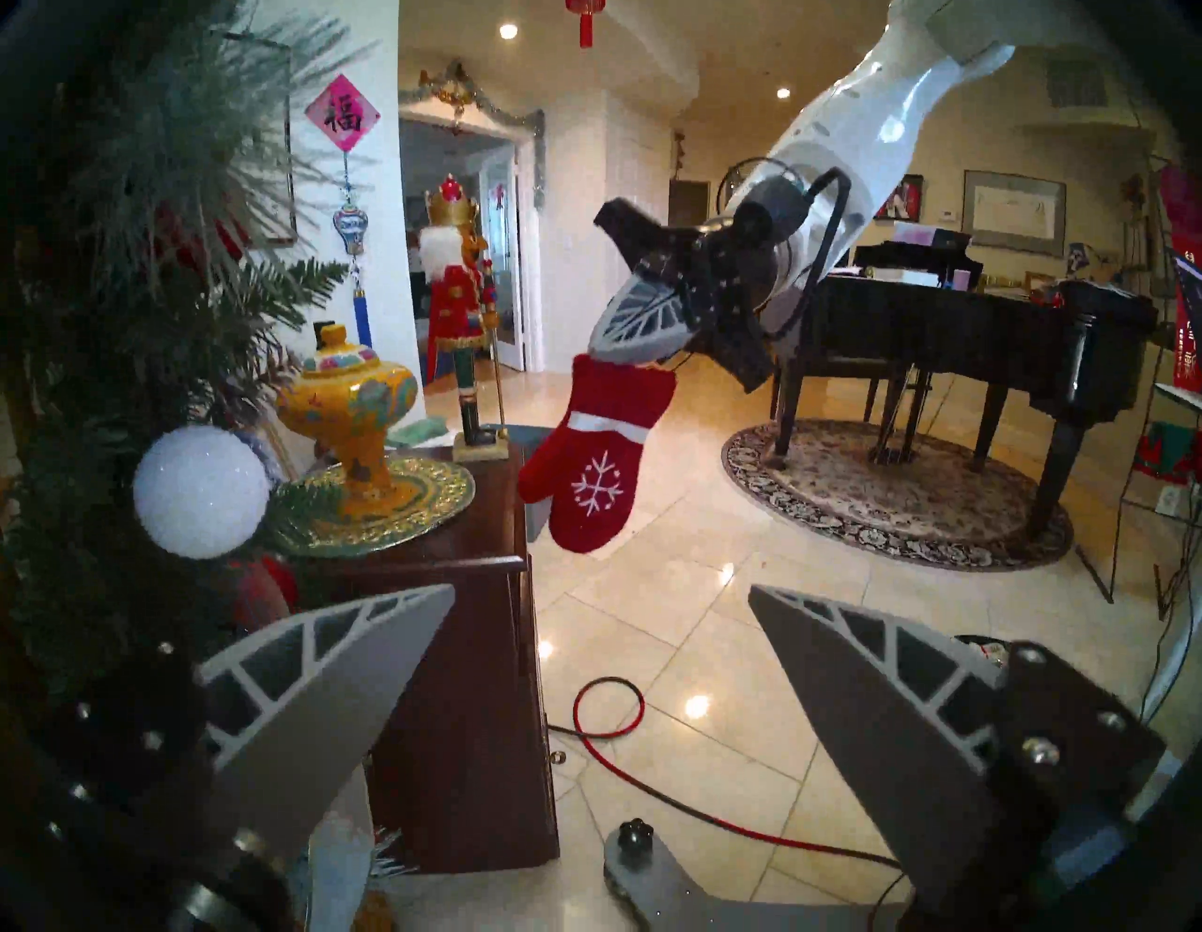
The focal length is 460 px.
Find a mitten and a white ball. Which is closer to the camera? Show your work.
Mitten: at (589, 479), depth ≈ 26.9 cm
White ball: at (201, 490), depth ≈ 19.1 cm
Depths: 19.1 < 26.9
Closer to the camera: white ball
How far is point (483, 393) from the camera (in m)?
3.55
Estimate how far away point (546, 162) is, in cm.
345.1
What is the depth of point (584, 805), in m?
0.83
